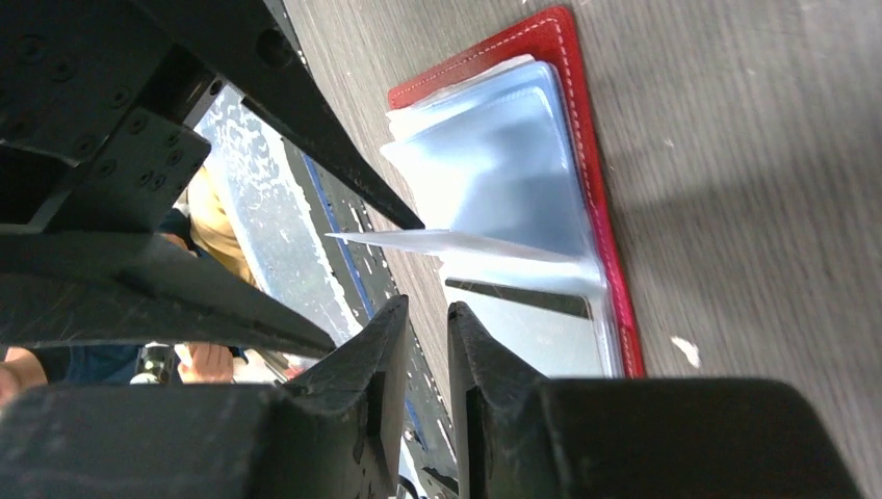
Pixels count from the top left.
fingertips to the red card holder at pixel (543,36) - 0.090 m
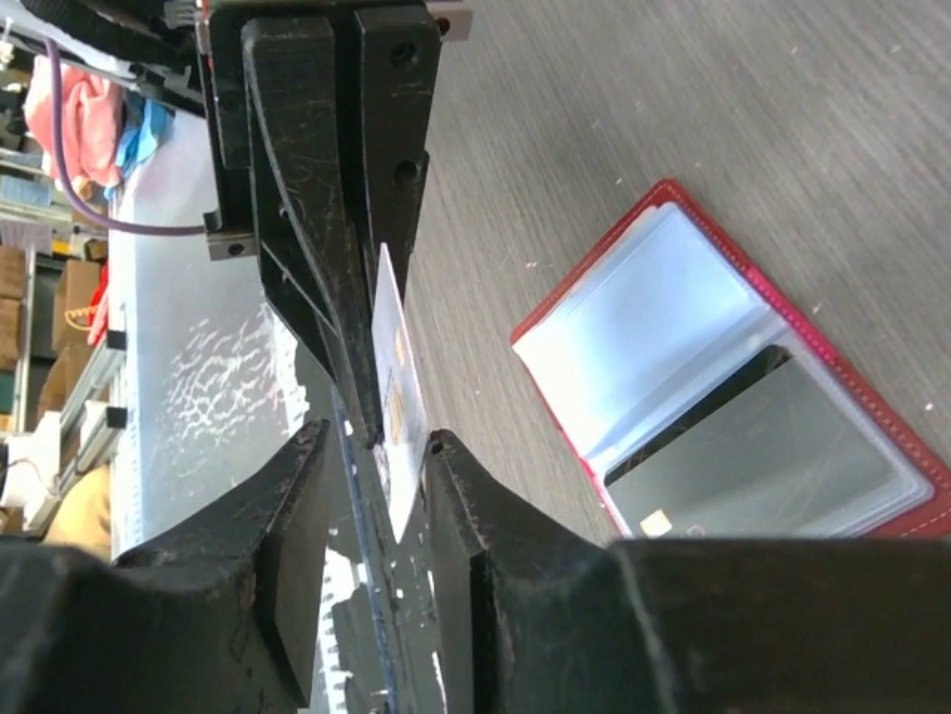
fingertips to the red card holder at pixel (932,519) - 0.166 m
